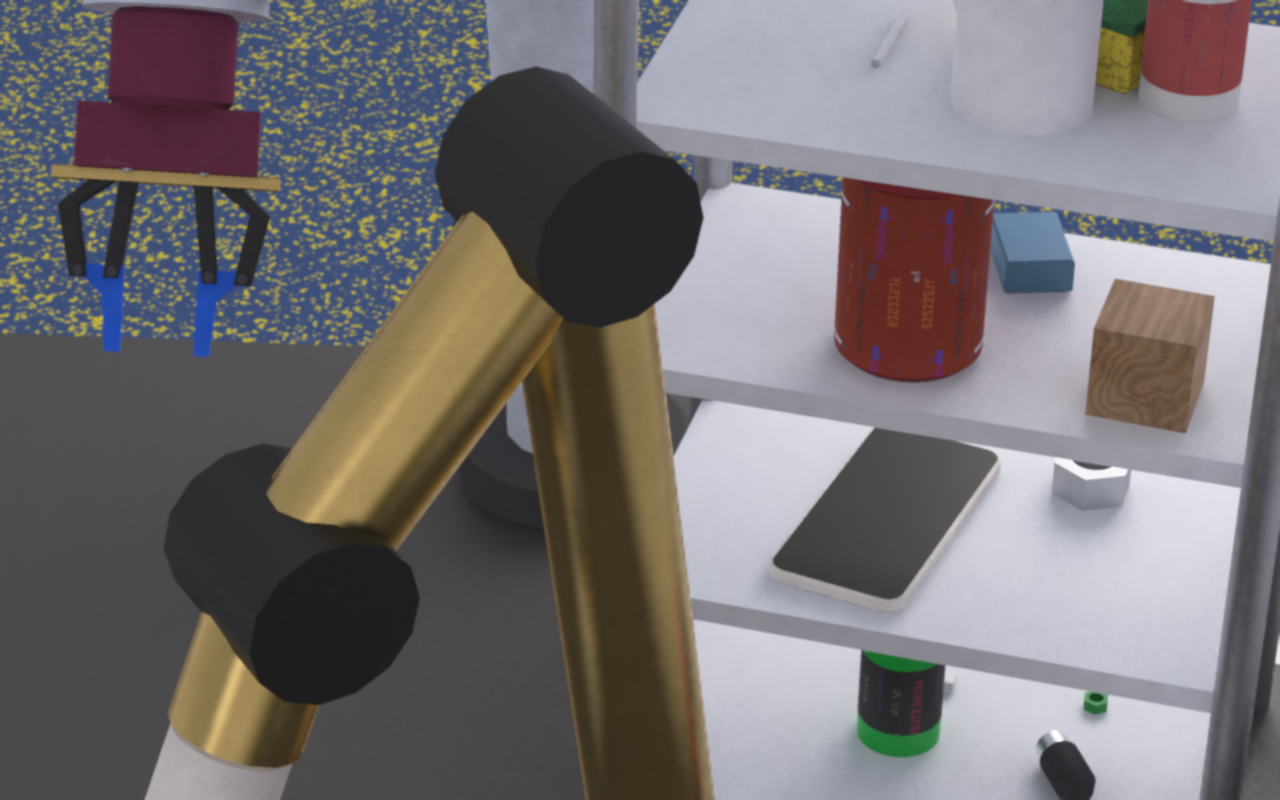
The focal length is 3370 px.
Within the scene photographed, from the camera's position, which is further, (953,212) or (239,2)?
(953,212)

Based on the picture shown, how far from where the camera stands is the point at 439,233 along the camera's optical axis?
404.8 cm

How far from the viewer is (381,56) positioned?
174.69 inches

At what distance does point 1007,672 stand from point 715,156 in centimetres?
31.3

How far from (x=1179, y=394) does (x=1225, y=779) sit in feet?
0.686

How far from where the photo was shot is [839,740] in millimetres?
1848

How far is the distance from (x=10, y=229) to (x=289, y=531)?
2868 mm

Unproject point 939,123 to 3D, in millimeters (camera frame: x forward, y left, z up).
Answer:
(1591, -141, 131)

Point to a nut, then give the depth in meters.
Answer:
[1095, 702], 1.869 meters

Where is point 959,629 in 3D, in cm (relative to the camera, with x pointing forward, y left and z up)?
(170.8, -16.2, -11.6)

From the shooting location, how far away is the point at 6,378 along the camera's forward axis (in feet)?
7.123

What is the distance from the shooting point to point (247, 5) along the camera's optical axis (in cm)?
149.2

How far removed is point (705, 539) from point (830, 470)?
0.314ft

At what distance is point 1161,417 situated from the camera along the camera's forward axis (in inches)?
63.63

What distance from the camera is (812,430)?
73.28 inches

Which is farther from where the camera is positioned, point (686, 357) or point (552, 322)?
point (686, 357)

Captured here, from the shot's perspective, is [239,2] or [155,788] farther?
[239,2]

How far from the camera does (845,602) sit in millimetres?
1727
